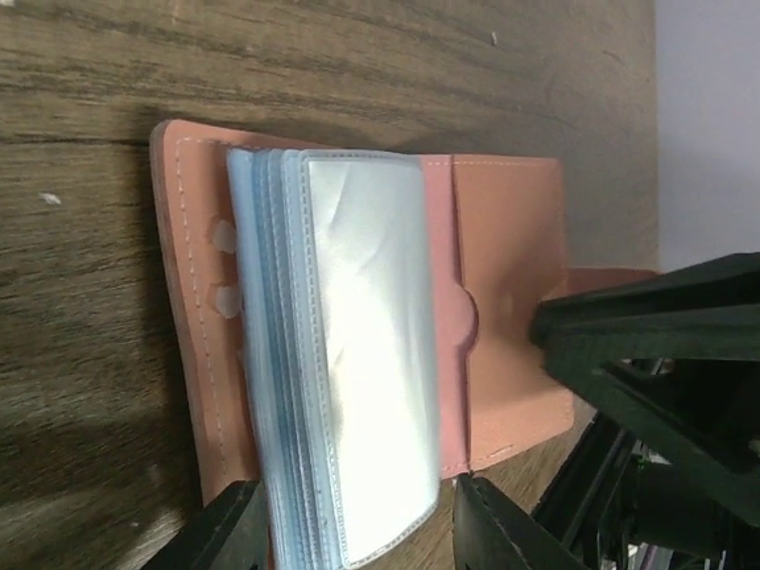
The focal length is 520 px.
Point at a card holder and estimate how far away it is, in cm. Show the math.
Position in the image: (333, 234)
Edge pixels: (324, 151), (359, 565)
Size in pixels = √((359 − 324)² + (565 − 151)²) = 415 px
Real size ≈ 9.0 cm
Distance from the camera = focal length × real size / size in pixels = 520 × 9.0 / 415 = 11.3 cm
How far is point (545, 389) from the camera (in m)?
0.190
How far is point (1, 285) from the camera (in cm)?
7.7
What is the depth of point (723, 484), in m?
0.147
